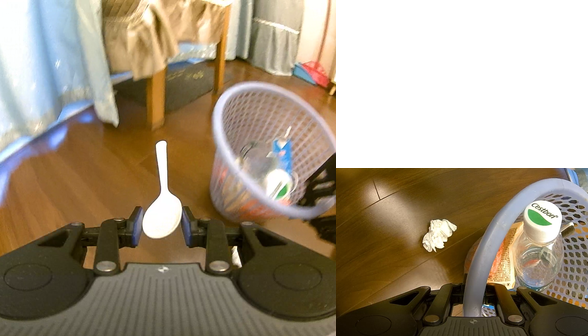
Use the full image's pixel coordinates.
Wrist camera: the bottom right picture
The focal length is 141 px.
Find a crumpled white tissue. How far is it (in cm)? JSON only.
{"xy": [438, 234], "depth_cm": 24.4}
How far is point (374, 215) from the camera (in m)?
0.191
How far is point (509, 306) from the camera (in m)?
0.066
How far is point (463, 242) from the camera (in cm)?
28.1
